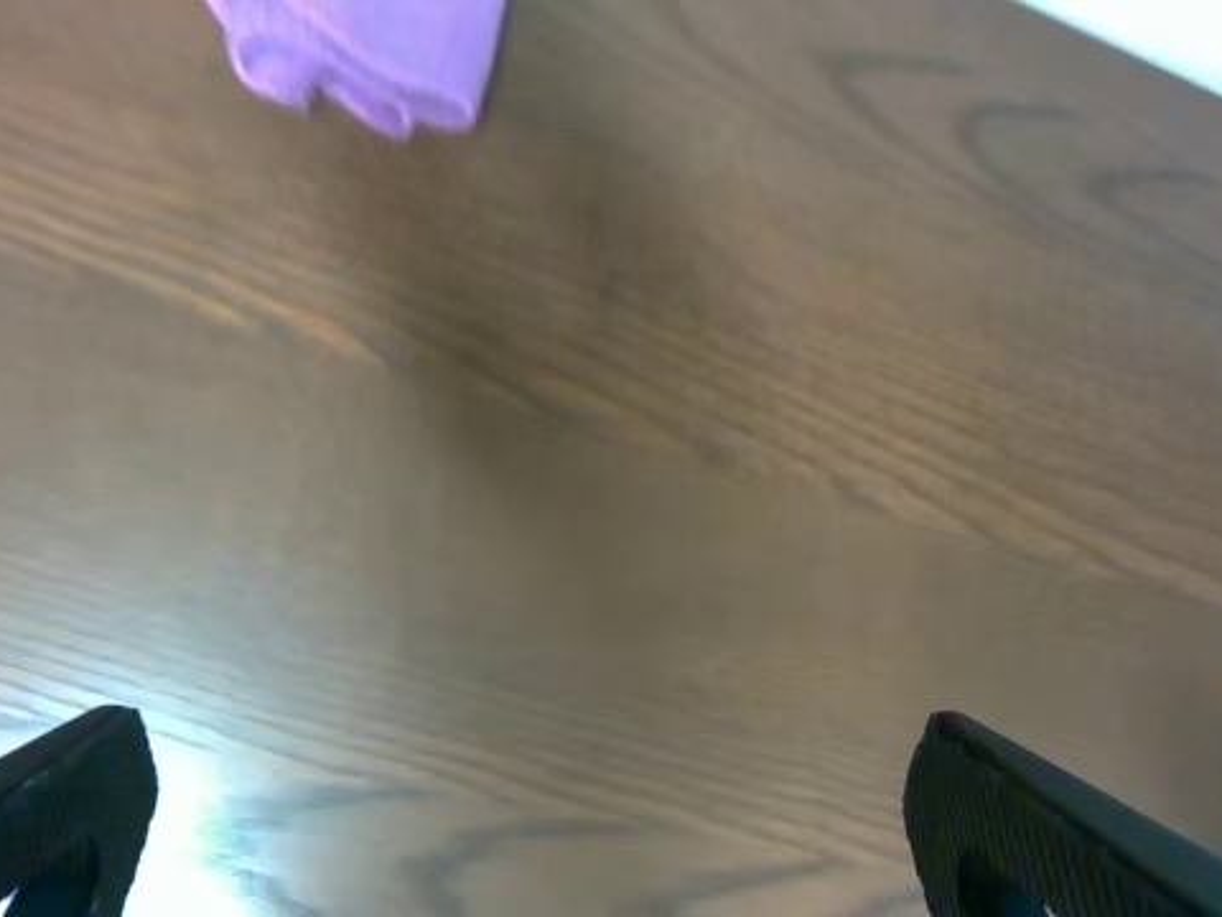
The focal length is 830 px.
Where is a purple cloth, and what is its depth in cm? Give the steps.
Position in the image: (395, 54)
Opposite edges: (235, 70), (490, 70)
Size in pixels = 490 − 235 = 255 px
Real size ≈ 11.0 cm
Distance = focal length × real size / size in pixels = 830 × 11.0 / 255 = 35.8 cm
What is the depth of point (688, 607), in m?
0.409
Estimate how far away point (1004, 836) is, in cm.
7.7
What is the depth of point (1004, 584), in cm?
45.9
